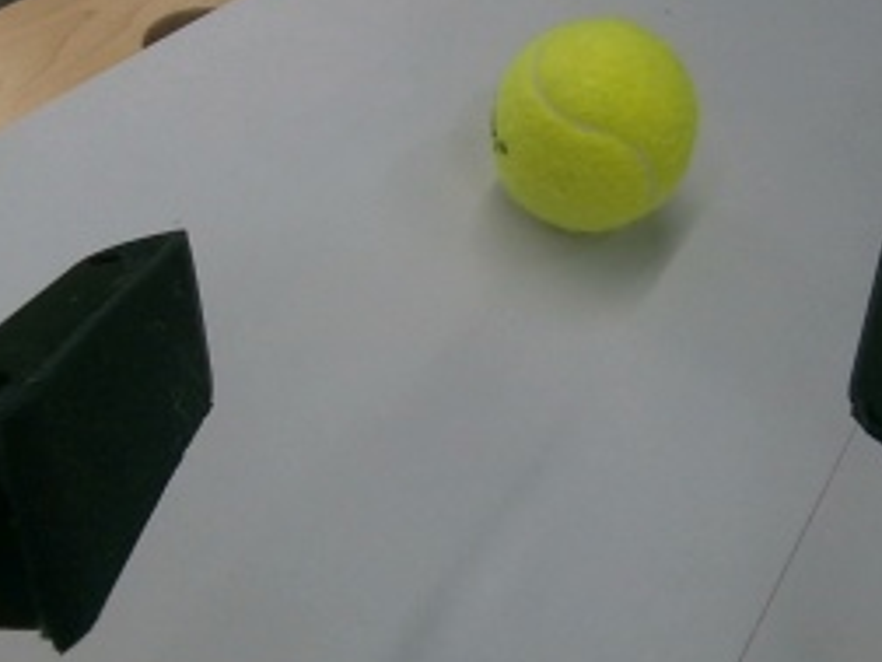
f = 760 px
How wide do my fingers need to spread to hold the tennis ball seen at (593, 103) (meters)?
0.061 metres.
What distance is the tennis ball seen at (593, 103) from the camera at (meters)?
0.218 metres.
